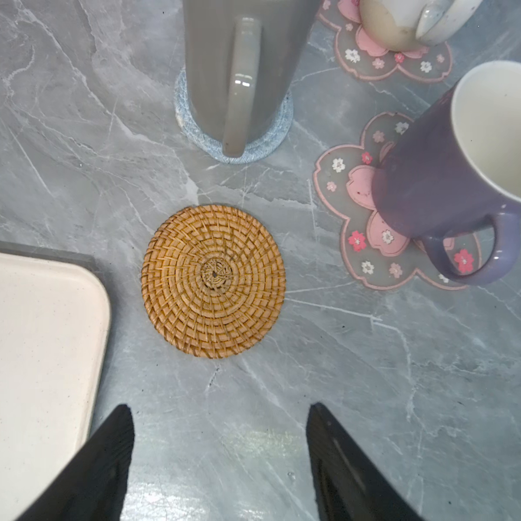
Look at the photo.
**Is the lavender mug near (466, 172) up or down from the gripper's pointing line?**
To aim directly at the lavender mug near (466, 172), the end effector must shift, in its own frame, up.

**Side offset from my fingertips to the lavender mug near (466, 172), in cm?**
My estimate is 14.1 cm to the right.

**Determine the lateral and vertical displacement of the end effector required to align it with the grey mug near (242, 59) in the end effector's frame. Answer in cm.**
Aligning the claw with the grey mug near (242, 59) in the gripper's frame takes 1.3 cm to the right and 10.2 cm up.

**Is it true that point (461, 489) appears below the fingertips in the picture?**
Yes.

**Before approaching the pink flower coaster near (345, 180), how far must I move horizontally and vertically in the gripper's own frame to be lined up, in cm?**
It's 11.0 cm to the right and 2.6 cm up in the gripper's frame.

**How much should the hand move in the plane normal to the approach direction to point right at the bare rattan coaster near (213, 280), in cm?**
Aligning the claw with the bare rattan coaster near (213, 280) in the gripper's frame takes 0.2 cm to the left and 2.8 cm down.

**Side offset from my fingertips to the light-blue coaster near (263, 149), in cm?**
My estimate is 4.0 cm to the right.

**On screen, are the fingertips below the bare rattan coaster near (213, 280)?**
Yes.

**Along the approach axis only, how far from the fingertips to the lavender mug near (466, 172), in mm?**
103 mm in the pointing direction.

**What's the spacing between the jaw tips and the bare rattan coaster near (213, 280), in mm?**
It's 127 mm.

